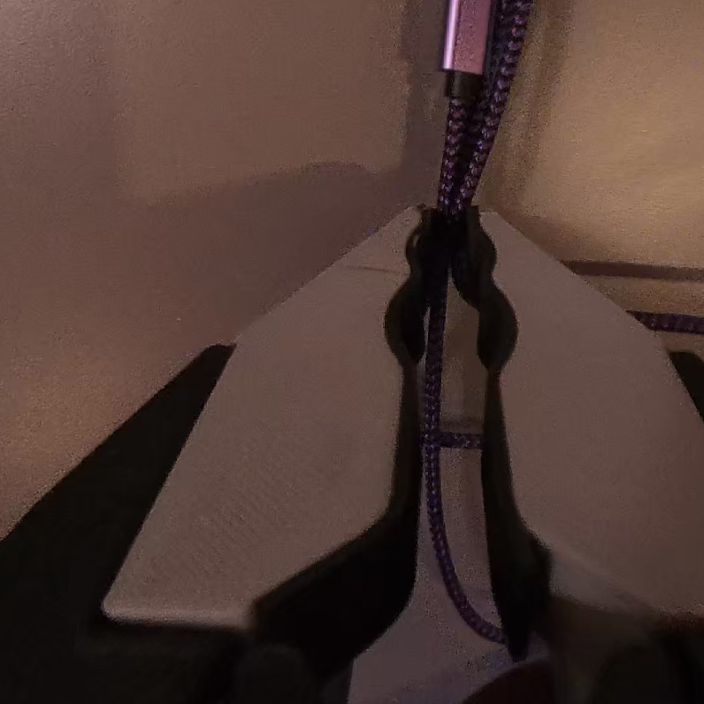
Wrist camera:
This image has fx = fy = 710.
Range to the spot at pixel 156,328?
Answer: 17.4 cm
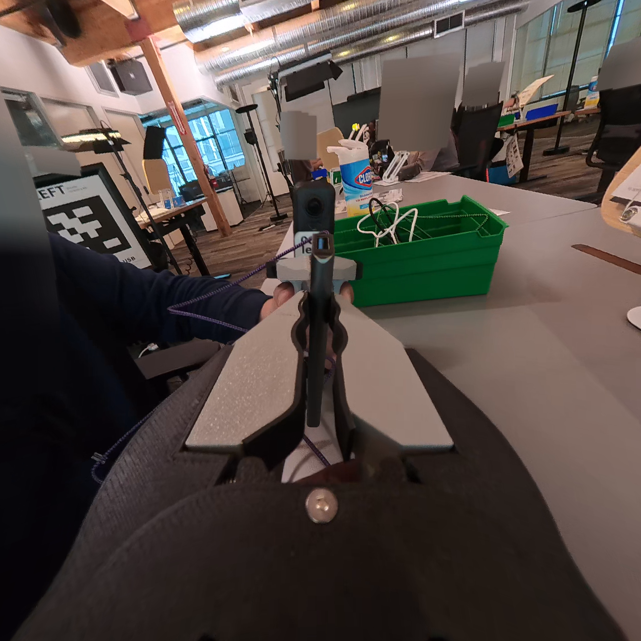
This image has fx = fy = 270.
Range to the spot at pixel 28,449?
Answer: 26.7 cm
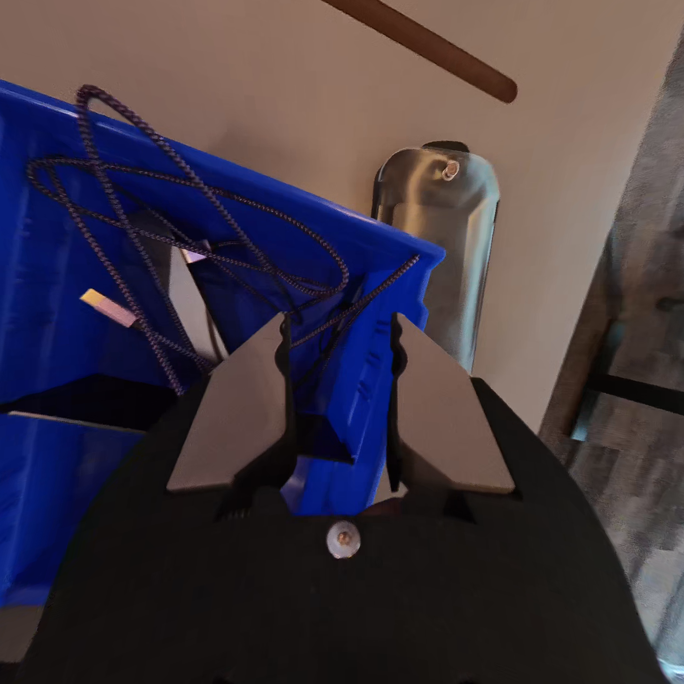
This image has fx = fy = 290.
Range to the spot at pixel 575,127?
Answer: 27.6 cm
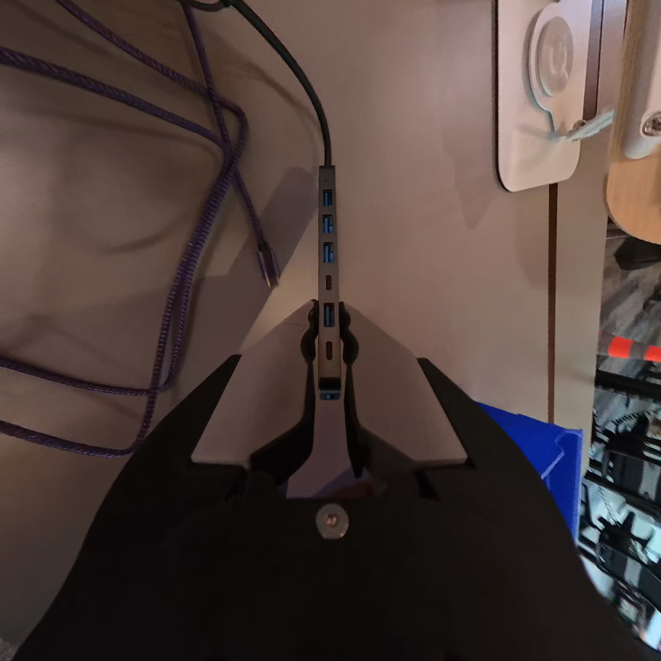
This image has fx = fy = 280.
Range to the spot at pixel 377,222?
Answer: 22.3 cm
